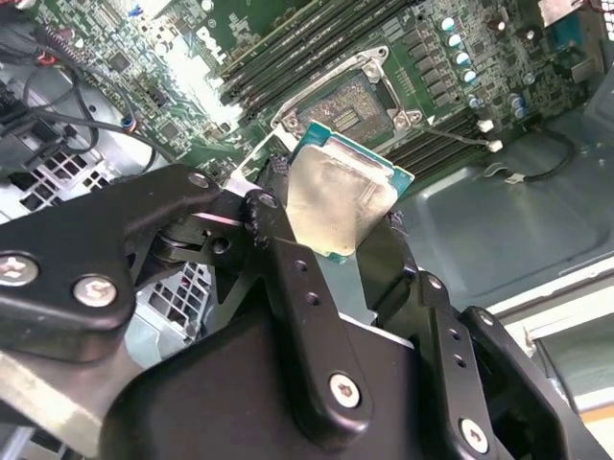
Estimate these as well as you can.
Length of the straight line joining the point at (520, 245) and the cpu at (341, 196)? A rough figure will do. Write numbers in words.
Fifteen centimetres.
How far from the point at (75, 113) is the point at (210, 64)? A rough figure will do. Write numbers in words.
Eleven centimetres.
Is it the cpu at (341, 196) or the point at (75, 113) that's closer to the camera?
The cpu at (341, 196).
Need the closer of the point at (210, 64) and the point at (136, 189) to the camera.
The point at (136, 189).
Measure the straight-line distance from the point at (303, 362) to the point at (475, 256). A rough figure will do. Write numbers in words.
Twenty-two centimetres.
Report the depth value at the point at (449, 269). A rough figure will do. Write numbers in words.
Twenty-six centimetres.
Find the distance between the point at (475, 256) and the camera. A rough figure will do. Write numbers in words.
Twenty-five centimetres.
